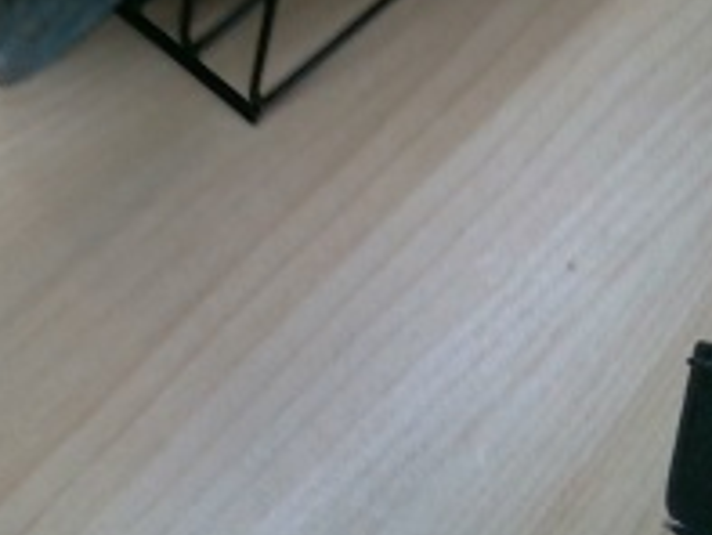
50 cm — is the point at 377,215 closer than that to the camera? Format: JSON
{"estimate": true}

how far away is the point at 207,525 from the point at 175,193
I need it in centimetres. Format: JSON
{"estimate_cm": 9.6}

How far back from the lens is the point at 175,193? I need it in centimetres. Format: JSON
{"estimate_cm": 22.6}

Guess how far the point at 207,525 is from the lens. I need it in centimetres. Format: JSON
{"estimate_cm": 18.3}

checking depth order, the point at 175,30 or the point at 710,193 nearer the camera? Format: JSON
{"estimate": "point at 710,193"}

